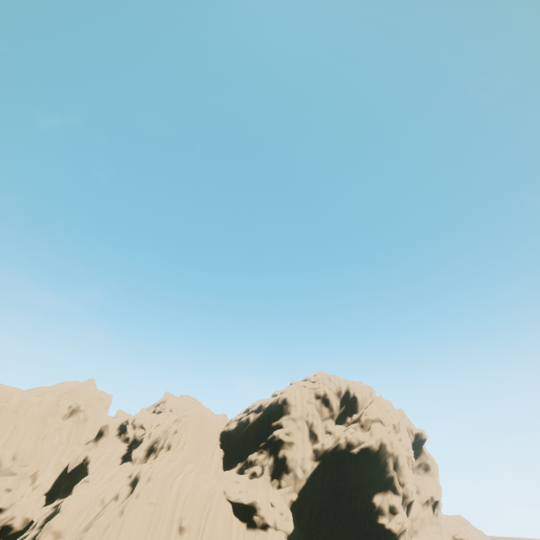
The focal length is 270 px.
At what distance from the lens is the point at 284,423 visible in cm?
4525

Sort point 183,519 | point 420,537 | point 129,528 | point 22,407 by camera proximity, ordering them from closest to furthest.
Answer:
point 129,528, point 183,519, point 22,407, point 420,537

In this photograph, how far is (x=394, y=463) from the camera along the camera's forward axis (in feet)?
152

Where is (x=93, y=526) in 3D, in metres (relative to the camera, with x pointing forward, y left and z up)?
(29.44, 19.27, -28.01)

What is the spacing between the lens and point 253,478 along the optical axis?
40.5 m

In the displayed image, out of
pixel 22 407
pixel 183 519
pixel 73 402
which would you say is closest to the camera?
pixel 183 519

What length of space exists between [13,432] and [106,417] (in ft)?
85.9

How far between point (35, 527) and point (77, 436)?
18.3m

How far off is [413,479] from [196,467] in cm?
4603

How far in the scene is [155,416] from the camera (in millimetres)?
55219

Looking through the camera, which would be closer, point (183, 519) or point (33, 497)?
point (183, 519)

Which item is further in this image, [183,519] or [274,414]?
[274,414]

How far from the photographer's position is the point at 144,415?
54281mm

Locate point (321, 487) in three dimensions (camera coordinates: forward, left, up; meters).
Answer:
(43.81, -8.28, -35.26)

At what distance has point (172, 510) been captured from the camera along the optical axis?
30.9 metres

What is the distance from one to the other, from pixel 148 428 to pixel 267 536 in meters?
28.3

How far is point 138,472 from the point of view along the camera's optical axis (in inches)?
1462

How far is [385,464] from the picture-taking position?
45406mm

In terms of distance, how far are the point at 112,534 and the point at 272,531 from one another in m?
20.3

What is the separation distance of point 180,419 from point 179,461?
940cm

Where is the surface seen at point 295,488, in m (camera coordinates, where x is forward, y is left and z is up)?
(41.78, -3.98, -33.88)

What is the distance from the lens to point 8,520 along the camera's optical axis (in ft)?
123

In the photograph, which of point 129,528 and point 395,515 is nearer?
point 129,528
